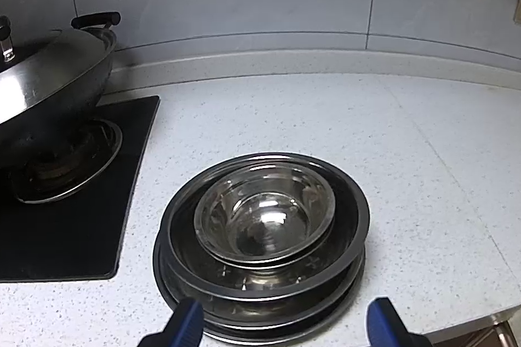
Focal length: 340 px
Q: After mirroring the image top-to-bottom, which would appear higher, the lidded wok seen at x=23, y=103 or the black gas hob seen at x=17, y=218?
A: the black gas hob
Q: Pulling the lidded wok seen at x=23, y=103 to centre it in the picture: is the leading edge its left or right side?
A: right
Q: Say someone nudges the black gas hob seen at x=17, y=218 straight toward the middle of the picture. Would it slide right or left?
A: right
